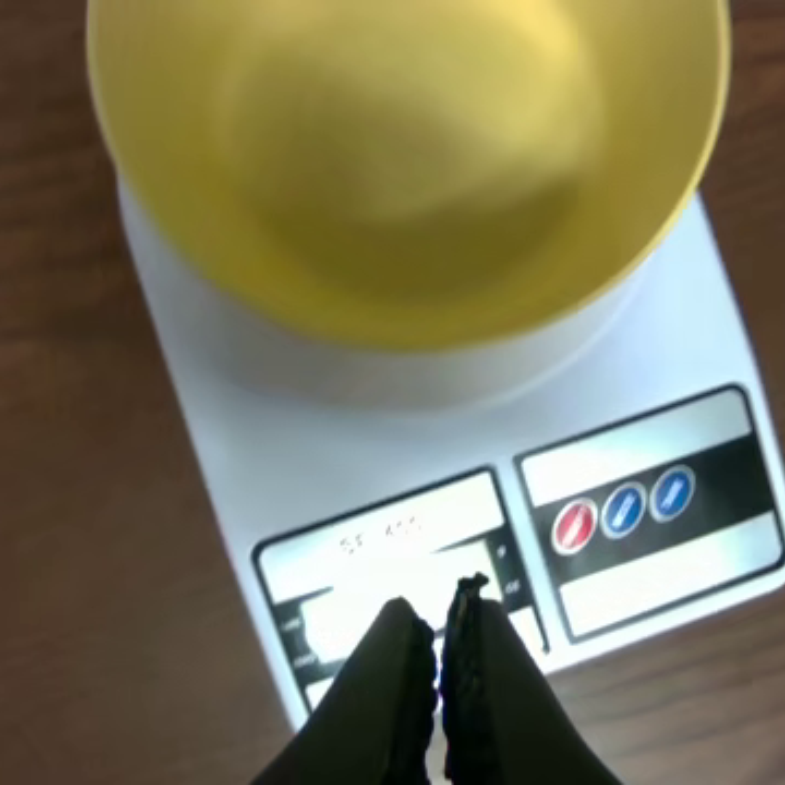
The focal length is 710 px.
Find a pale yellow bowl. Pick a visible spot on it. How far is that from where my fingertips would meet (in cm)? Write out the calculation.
Where the fingertips would meet: pixel (437, 643), depth: about 9.5 cm
Pale yellow bowl: pixel (411, 164), depth: about 17.2 cm
Forward = object depth - fingertip depth = 17.2 - 9.5 = 7.7 cm
Right of the fingertips: about -0.7 cm
Down from the fingertips: about -8.9 cm
Total distance = sqrt(forward^2 + right^2 + down^2) = sqrt(7.7^2 + (-0.7)^2 + (-8.9)^2) = 11.8 cm
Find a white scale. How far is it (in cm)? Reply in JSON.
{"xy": [592, 489], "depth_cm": 19.3}
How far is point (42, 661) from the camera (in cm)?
19.9
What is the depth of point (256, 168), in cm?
16.5
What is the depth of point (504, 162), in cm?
17.2
